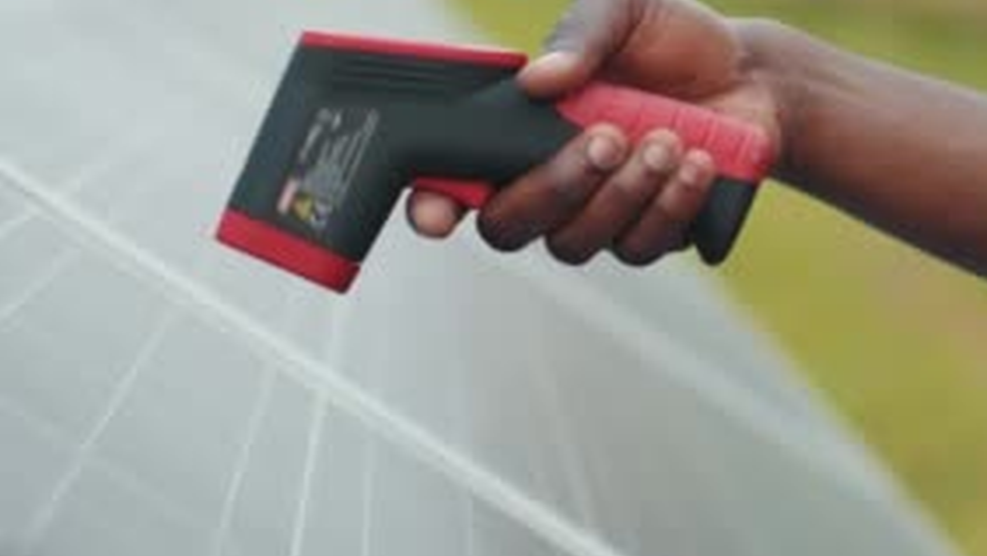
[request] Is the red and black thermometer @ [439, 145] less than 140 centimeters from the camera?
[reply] Yes
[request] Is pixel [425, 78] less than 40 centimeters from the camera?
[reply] No
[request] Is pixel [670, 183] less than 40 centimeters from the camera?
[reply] No
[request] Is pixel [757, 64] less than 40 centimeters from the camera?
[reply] No
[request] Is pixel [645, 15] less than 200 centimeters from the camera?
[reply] Yes
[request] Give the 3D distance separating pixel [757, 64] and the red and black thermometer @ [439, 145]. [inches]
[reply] 5.7
